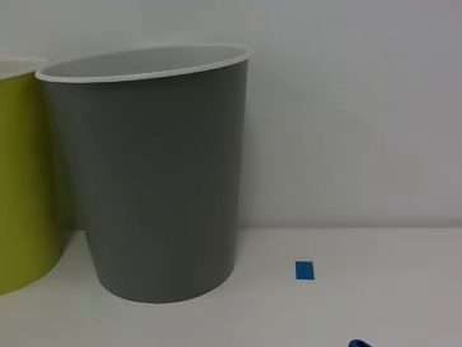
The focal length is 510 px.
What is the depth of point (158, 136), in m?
0.418
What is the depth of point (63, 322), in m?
0.498
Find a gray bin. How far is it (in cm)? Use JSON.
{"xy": [155, 161], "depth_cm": 43.0}
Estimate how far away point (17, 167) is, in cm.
50.3
